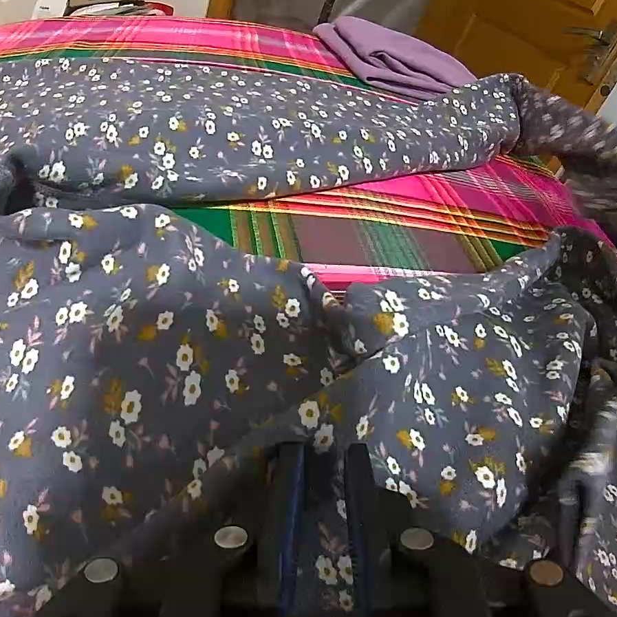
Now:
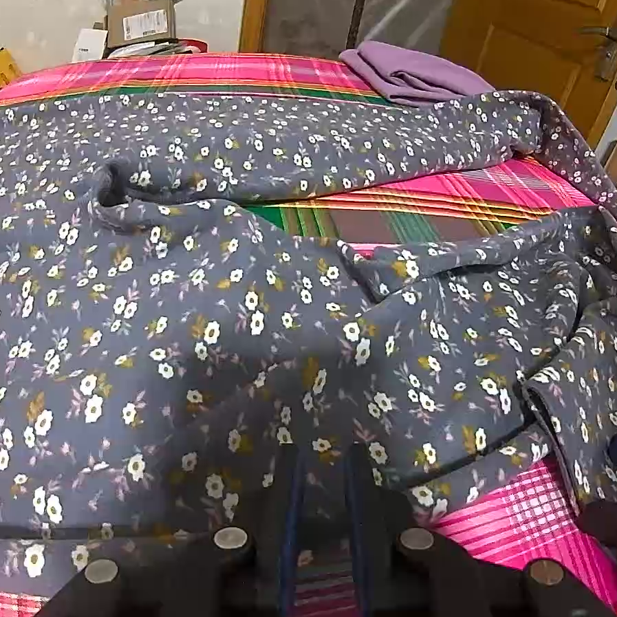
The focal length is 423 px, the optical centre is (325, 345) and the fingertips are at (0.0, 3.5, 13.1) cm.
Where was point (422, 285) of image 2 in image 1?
[410, 344]
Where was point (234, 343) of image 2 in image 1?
[160, 420]
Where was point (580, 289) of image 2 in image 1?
[584, 340]
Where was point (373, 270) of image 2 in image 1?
[347, 321]
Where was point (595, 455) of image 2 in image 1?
[589, 542]
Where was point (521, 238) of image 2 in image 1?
[526, 274]
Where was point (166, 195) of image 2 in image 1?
[85, 194]
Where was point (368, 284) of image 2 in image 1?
[339, 335]
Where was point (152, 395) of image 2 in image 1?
[57, 494]
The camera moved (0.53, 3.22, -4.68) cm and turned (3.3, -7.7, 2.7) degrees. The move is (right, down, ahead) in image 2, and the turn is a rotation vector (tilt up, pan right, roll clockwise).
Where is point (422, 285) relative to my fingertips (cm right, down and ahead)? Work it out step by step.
In image 1: (410, 344)
Lens distortion: small
With the camera's turn undone = (410, 344) rotated by (-3.3, 7.7, -2.7) degrees = (472, 363)
Disparity in y = 363 − 285 = 78 px
Pixels from centre = 363 − 345 = 18 px
Depth = (focal length × move down − pixels from centre × move ahead) ÷ disparity = (423 × 3.22 − 18 × (-4.68)) ÷ 78 = (1362.06 − (-84.24)) ÷ 78 = 1446.3 ÷ 78 = 18.5 cm
Right of the camera = (x − centre x) × depth ÷ focal length = (422 − 325) × 18.5 ÷ 423 = 4.2 cm
Down from the camera = (y − centre y) × depth ÷ focal length = (285 − 345) × 18.5 ÷ 423 = -2.6 cm
From the fingertips = (right, down, depth) − fingertips = (4.2, -2.6, 18.5) − (0.0, 3.5, 13.1) = (4.2, -6.1, 5.4) cm
If I closed now, would that point be between the fingertips? no
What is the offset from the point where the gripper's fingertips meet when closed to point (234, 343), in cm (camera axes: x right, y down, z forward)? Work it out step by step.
In image 1: (160, 420)
Lens distortion: small
With the camera's turn undone = (160, 420) rotated by (-3.3, 7.7, -2.7) degrees = (225, 448)
Disparity in y = 448 − 343 = 105 px
Pixels from centre = 448 − 345 = 103 px
Depth = (focal length × move down − pixels from centre × move ahead) ÷ disparity = (423 × 3.22 − 103 × (-4.68)) ÷ 105 = (1362.06 − (-482.04)) ÷ 105 = 1844.1 ÷ 105 = 17.6 cm
Right of the camera = (x − centre x) × depth ÷ focal length = (234 − 325) × 17.6 ÷ 423 = -3.8 cm
Down from the camera = (y − centre y) × depth ÷ focal length = (343 − 345) × 17.6 ÷ 423 = -0.1 cm
From the fingertips = (right, down, depth) − fingertips = (-3.8, -0.1, 17.6) − (0.0, 3.5, 13.1) = (-3.8, -3.6, 4.5) cm
If I closed now, would that point be between the fingertips? no
